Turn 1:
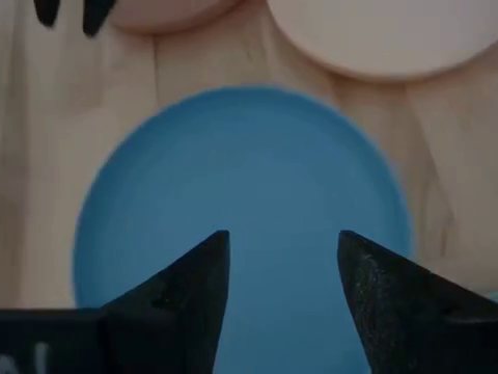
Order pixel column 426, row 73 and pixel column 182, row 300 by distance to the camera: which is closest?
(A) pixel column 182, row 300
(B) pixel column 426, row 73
A
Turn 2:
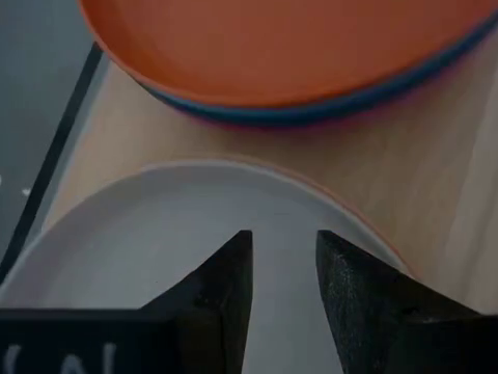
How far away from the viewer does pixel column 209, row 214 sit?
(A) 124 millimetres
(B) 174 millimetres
B
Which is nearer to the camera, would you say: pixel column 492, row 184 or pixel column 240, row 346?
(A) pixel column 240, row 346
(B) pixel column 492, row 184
A
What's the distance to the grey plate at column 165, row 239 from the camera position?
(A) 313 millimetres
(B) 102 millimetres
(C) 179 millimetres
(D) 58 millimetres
C
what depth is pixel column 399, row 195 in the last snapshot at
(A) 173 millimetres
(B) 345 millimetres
A
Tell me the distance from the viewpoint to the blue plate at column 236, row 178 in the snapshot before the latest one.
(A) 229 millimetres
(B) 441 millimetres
A
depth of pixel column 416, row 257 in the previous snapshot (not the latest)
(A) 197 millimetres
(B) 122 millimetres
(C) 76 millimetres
A
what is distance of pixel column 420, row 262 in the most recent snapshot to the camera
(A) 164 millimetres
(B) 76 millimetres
A
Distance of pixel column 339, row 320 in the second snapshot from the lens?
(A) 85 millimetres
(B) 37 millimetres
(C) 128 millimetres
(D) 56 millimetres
A
